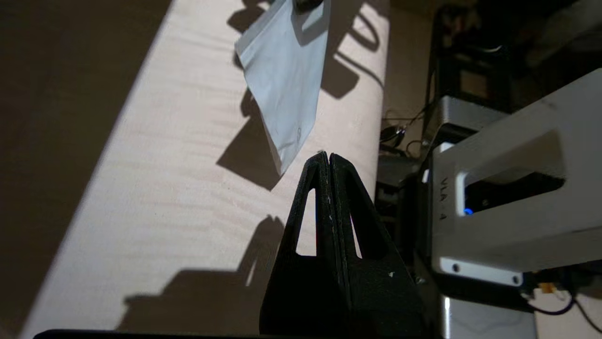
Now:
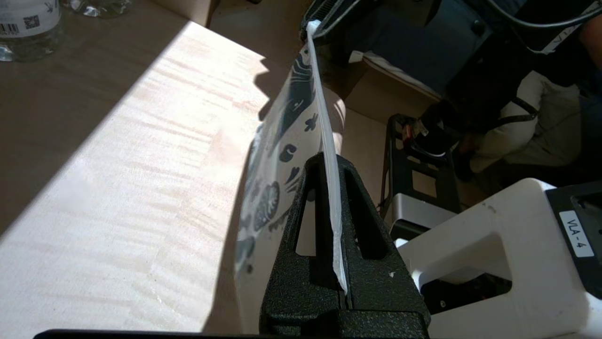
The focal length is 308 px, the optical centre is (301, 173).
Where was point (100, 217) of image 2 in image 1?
[172, 137]
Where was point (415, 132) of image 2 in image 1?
[467, 24]
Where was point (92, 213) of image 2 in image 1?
[165, 133]
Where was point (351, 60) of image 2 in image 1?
out of view
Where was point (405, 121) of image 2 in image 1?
[456, 12]
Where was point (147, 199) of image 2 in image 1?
[208, 118]
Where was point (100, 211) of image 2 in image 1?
[171, 131]
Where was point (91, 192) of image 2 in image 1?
[159, 115]
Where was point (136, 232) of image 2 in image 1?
[205, 148]
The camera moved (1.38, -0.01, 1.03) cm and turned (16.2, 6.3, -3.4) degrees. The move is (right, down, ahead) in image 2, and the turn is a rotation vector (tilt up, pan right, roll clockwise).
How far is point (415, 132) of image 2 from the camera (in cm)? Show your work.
Match in image 1: (467, 24)
Lens distortion: small
With the camera's turn undone = (467, 24) rotated by (-16.2, -6.3, 3.4) degrees = (419, 133)
Disparity in x = 419 - 415 = 4 px, too small to triangulate
Depth by eye ≈ 60.5 cm
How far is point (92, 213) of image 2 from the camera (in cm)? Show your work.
Match in image 1: (165, 133)
Lens distortion: small
With the camera's turn undone = (165, 133) rotated by (-16.2, -6.3, 3.4) degrees = (122, 211)
Disparity in x = 122 - 92 = 30 px
Pixels from centre = 122 - 301 = -179 px
Depth = (focal length * move right - pixels from centre * move ahead) / disparity = (308 * 1.38 - (-179) * 1.03) / 30 = (425.04 - (-184.37)) / 30 = 609.41 / 30 = 20.3 cm
